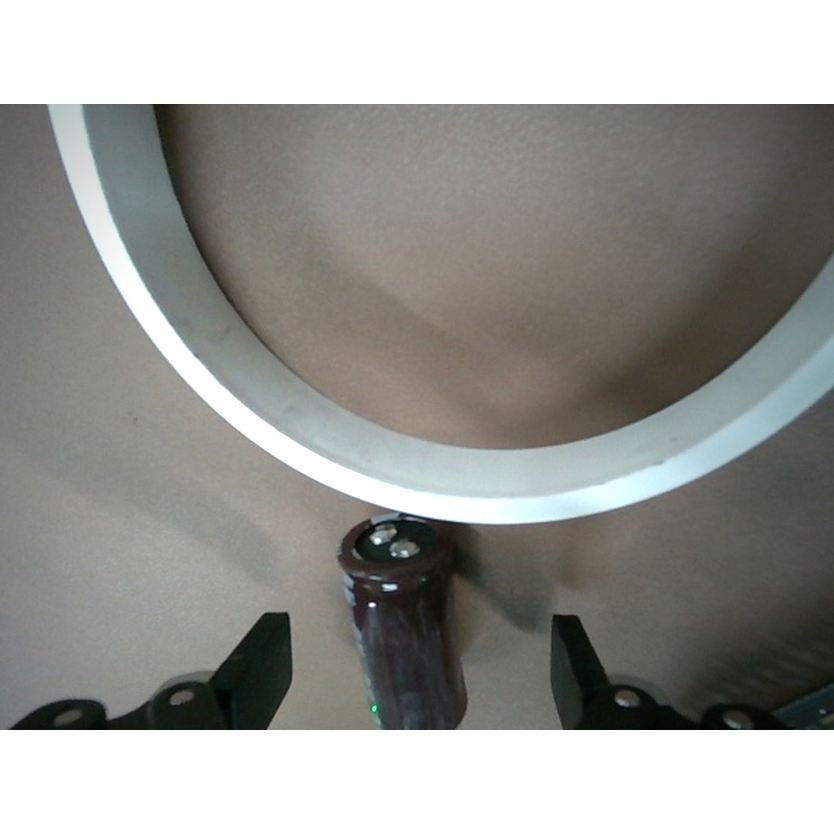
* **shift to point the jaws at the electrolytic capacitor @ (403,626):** 0.3 cm left, 1.8 cm up
